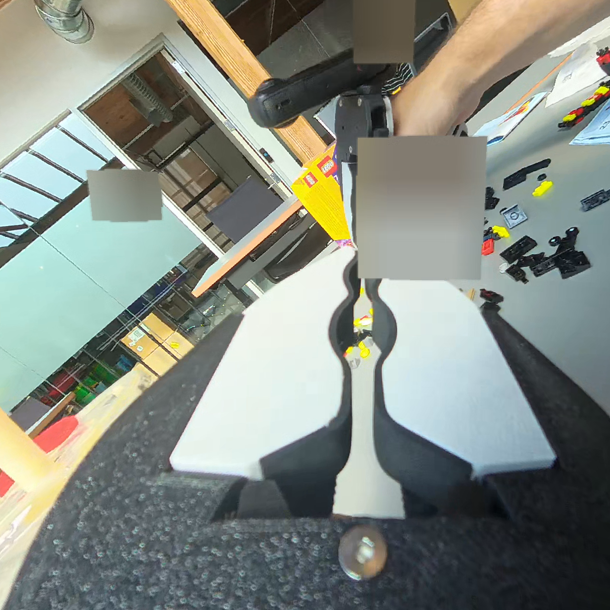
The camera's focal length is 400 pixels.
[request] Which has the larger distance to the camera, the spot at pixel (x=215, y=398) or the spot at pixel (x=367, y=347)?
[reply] The spot at pixel (x=367, y=347).
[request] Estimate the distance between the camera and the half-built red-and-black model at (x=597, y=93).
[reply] ~352 mm.
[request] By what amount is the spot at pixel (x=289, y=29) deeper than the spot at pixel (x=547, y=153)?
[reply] ~3307 mm.
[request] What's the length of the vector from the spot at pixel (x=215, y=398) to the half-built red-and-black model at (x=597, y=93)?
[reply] ~479 mm.
